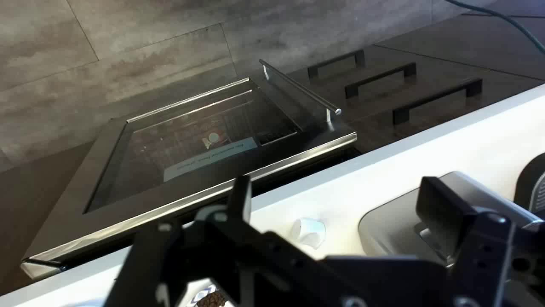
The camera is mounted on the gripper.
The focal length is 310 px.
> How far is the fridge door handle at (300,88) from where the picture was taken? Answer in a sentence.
The estimated depth of the fridge door handle at (300,88) from the camera is 75.4 cm.
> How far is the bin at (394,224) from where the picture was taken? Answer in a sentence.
The estimated depth of the bin at (394,224) from the camera is 54.0 cm.
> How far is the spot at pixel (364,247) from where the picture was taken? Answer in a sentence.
The estimated depth of the spot at pixel (364,247) from the camera is 60.8 cm.
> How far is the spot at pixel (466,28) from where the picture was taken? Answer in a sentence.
The estimated depth of the spot at pixel (466,28) from the camera is 117.5 cm.
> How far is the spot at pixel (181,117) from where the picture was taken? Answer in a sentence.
The estimated depth of the spot at pixel (181,117) from the camera is 101.7 cm.
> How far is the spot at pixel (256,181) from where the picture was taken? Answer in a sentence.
The estimated depth of the spot at pixel (256,181) from the camera is 56.0 cm.
